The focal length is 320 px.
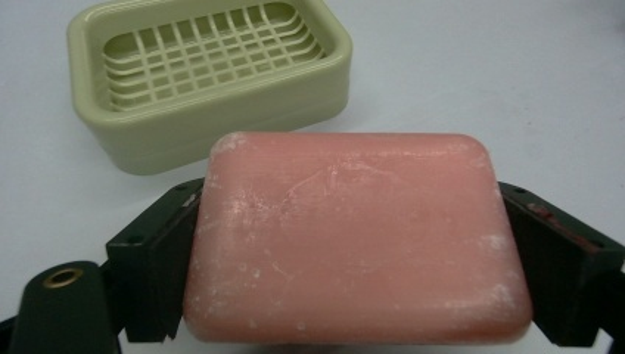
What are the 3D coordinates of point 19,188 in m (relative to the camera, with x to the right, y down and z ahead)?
(-0.129, 0.005, 0.140)

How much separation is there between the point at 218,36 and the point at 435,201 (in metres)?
0.153

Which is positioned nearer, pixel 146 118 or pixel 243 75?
pixel 146 118

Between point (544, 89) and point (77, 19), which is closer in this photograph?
point (77, 19)

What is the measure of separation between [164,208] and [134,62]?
123mm

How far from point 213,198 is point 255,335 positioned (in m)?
0.031

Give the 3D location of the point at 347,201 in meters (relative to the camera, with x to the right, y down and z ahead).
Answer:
(0.008, 0.005, 0.073)

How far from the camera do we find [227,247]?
6.9cm

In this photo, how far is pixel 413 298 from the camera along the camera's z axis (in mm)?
64

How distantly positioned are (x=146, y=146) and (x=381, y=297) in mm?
114

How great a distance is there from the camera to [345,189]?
0.075 meters

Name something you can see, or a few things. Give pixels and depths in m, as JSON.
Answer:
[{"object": "pink soap", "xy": [354, 236], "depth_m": 0.070}, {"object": "green soap dish", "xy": [210, 73], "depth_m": 0.158}]

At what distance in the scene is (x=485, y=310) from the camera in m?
0.063

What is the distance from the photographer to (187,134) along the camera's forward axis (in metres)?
0.137

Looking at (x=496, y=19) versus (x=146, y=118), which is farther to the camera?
(x=496, y=19)

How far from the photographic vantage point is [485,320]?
6.3 centimetres

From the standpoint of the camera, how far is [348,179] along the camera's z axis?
2.99 inches

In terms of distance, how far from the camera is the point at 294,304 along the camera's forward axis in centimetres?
6.4
